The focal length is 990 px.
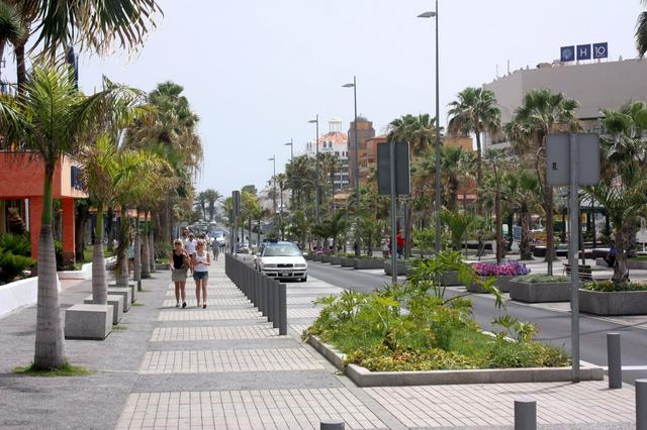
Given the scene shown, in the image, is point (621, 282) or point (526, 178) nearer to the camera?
point (621, 282)

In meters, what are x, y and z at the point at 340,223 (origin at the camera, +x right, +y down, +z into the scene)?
(1.02, 0.53, 60.50)

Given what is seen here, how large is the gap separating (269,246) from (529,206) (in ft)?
90.1

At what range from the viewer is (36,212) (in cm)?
2930

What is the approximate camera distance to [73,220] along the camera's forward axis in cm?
3409

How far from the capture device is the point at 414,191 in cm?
6919

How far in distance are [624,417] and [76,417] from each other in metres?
4.88

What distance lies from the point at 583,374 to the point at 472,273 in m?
3.12

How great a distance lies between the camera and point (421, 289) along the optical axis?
45.6 ft

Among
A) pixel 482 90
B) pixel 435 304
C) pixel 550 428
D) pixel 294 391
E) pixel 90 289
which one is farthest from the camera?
pixel 482 90

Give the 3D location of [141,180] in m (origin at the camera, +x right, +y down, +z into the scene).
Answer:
(-3.65, -0.70, 19.75)

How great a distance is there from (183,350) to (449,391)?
5014 mm

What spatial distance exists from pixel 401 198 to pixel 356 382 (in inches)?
2197

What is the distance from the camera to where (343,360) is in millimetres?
11820

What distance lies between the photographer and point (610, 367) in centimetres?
1060

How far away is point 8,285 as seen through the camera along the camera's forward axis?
20.5 meters

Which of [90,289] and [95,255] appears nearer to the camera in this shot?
[95,255]

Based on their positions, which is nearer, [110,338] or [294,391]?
[294,391]

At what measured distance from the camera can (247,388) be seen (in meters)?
10.6

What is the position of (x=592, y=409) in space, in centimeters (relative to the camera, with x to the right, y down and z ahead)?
(253, 183, 928)

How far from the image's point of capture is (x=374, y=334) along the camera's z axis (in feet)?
44.1

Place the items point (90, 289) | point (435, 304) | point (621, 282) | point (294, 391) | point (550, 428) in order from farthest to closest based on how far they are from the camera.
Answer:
point (90, 289), point (621, 282), point (435, 304), point (294, 391), point (550, 428)

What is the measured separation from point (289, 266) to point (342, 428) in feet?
103
